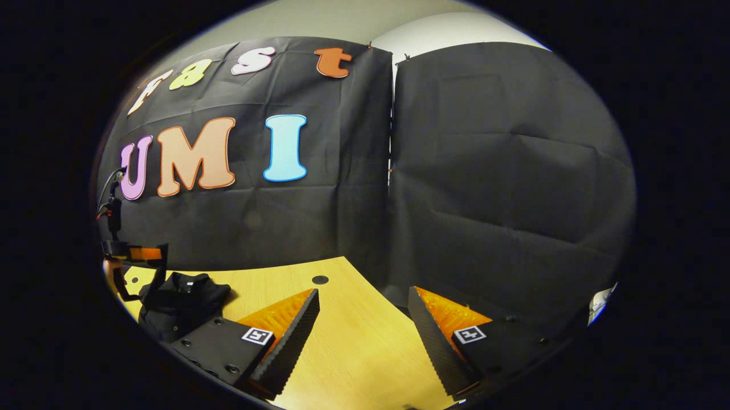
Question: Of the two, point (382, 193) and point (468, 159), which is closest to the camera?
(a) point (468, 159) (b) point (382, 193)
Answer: a

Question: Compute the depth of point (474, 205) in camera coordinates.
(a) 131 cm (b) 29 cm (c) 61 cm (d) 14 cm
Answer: c

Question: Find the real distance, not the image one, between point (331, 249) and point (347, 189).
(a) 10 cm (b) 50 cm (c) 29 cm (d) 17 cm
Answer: c

